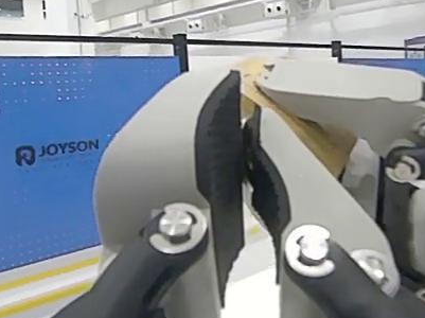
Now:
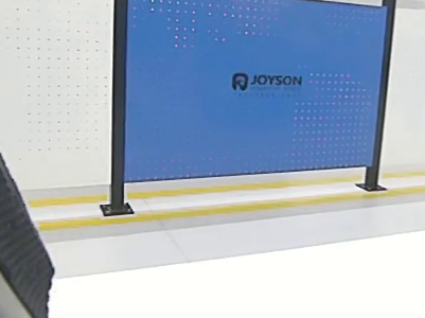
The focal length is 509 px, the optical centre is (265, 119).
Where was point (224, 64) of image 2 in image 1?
[2, 138]
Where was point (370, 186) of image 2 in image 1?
hidden
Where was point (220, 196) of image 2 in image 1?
[23, 290]
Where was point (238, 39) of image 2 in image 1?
[18, 109]
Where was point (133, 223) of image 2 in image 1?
out of view
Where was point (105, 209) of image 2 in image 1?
out of view
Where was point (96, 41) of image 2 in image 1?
out of view
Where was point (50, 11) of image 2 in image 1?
out of view
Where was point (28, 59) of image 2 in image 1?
out of view
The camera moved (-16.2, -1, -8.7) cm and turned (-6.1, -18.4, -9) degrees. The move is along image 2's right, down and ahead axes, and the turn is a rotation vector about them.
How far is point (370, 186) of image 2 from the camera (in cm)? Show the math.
Match in image 1: hidden, so can't triangulate
Depth ≈ 293.2 cm
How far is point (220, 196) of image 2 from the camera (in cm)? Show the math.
Match in image 1: (23, 290)
Lens distortion: too large to triangulate
Depth ≈ 255.7 cm
